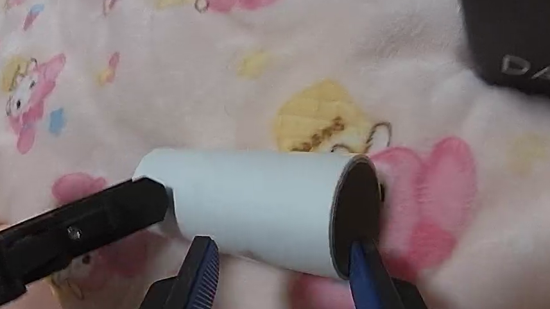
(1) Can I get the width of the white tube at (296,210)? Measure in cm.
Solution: Somewhere near 3.6 cm.
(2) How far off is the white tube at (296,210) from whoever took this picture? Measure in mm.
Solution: It's about 112 mm away.
